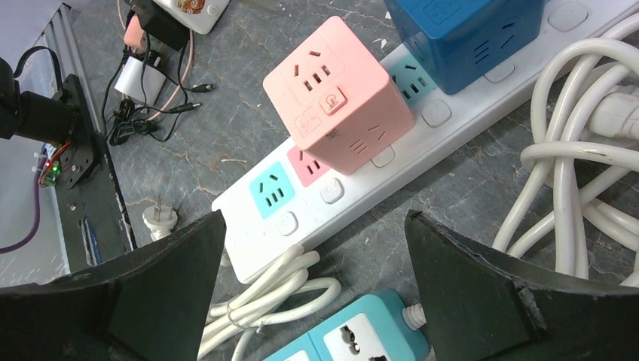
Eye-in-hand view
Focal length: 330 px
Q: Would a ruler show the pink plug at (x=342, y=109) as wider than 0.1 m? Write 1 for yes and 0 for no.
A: 0
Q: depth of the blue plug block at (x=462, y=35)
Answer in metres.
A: 0.151 m
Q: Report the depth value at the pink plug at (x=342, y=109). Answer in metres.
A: 0.163 m
